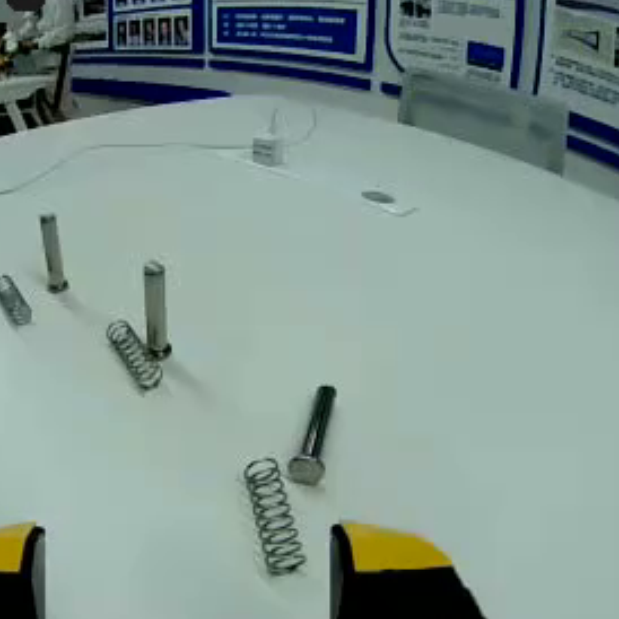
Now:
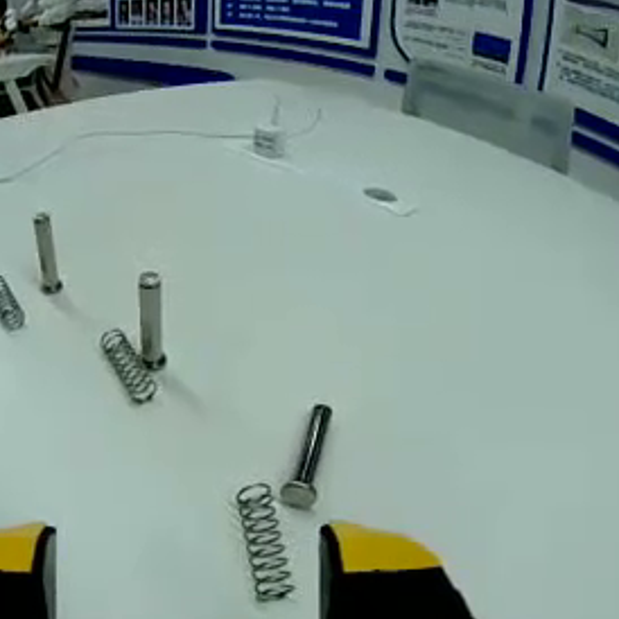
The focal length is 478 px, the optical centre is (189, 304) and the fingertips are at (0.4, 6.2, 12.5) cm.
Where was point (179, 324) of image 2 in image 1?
[183, 317]
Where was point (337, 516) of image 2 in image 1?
[347, 516]
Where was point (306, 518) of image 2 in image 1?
[314, 495]
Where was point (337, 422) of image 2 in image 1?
[341, 404]
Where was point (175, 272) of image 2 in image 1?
[177, 270]
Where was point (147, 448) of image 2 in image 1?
[152, 434]
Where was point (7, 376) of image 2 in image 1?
[13, 370]
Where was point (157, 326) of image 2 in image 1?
[161, 315]
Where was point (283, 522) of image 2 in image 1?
[292, 497]
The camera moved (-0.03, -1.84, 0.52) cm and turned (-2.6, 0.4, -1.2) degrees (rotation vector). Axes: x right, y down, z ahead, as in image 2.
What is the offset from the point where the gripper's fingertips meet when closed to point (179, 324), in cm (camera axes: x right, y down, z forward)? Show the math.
Same point in image 1: (183, 317)
Lens distortion: small
With the camera's turn undone = (183, 317) rotated by (2.6, -0.4, 1.2) degrees = (180, 295)
Disparity in y = 295 - 324 = -29 px
Pixels from centre = 295 - 304 = -9 px
Depth = (focal length × move down - pixels from centre × move ahead) / disparity = (478 × (-1.84) - (-9) × 0.52) / (-29) = (-879.52 - (-4.68)) / (-29) = -874.84 / (-29) = 30.2 cm
Right of the camera = (x - centre x) × depth / focal length = (179 - 189) × 30.2 / 478 = -0.6 cm
Down from the camera = (y - centre y) × depth / focal length = (324 - 304) × 30.2 / 478 = 1.3 cm
From the fingertips = (right, down, depth) - fingertips = (-0.6, 1.3, 30.2) - (0.4, 6.2, 12.5) = (-1.0, -4.9, 17.7) cm
Between the fingers? no
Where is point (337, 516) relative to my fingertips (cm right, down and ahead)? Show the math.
Same point in image 1: (347, 516)
Lens distortion: too large to triangulate
Estimated depth ≈ 19.4 cm
Right of the camera ≈ 6.7 cm
Down from the camera ≈ 9.6 cm
From the fingertips = (right, down, depth) - fingertips = (6.7, 9.6, 19.4) - (0.4, 6.2, 12.5) = (6.3, 3.4, 6.9) cm
Between the fingers? no
